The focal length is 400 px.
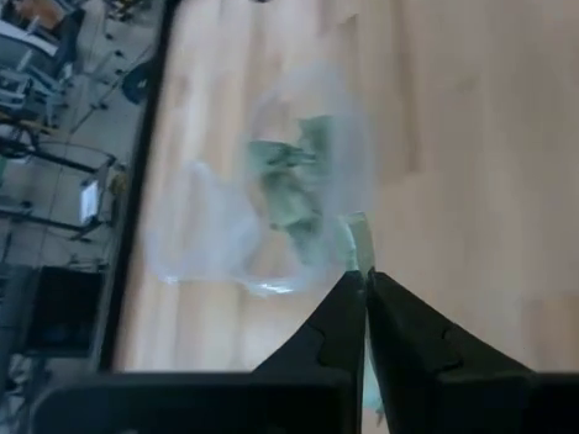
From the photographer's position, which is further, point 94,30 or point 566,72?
point 94,30

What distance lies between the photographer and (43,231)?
3434 mm

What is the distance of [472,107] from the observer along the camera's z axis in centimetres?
21.3

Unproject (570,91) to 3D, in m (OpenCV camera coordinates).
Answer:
(0.132, -0.059, 0.175)

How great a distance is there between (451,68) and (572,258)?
0.130m

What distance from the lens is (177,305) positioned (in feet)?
1.313

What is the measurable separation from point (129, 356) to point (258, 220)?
0.240 metres

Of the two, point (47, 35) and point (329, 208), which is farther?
point (47, 35)

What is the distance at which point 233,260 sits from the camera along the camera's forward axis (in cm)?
34.5

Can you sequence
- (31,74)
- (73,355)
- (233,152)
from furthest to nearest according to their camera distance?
(31,74) → (73,355) → (233,152)

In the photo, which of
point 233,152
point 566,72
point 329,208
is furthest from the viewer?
point 233,152

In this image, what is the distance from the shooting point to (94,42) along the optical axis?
4.257m

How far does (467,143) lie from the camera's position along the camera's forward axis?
209mm

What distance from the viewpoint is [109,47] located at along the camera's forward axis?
13.852ft

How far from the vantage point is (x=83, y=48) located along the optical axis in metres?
4.236

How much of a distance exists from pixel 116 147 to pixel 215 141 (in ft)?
11.395

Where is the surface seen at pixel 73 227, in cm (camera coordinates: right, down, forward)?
(-168.1, 8.2, 329.6)

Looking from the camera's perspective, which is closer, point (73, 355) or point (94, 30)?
point (73, 355)

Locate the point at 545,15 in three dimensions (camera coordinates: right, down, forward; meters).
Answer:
(0.132, -0.105, 0.194)

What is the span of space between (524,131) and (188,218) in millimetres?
331

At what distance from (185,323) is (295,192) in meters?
0.181

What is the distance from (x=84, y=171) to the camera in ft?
11.846

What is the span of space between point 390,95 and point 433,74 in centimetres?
3.2
